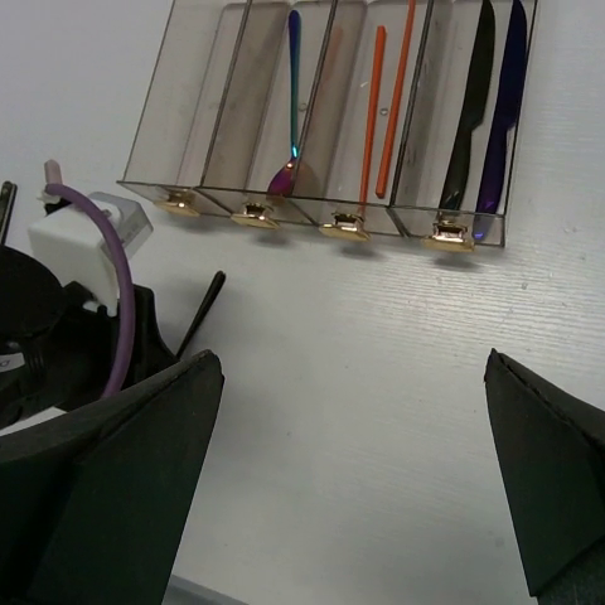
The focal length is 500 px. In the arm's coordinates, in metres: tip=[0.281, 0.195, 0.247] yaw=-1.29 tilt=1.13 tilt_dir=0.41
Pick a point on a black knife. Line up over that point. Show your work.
Black knife: pixel (480, 66)
Spot straight below the gripper: (450, 400)
Offset right in the image ≈ 0.035 m
Offset up in the image ≈ 0.275 m
Image right, in the arm's axes = (cos(yaw), sin(yaw)) = (cos(-1.29), sin(-1.29)) = (0.277, -0.961)
Image up, in the arm's axes = (-sin(yaw), cos(yaw)) = (0.961, 0.277)
Move = offset right · image right + offset up · image up = 0.035 · (0.277, -0.961) + 0.275 · (0.961, 0.277) = (0.274, 0.043) m
Target = tip + move = (0.281, 0.195) + (0.274, 0.043) = (0.555, 0.238) m
Distance to move = √(0.274² + 0.043²) = 0.277 m
Lined up before moving (within 0.02 m)? 0.277 ≥ 0.02, so no
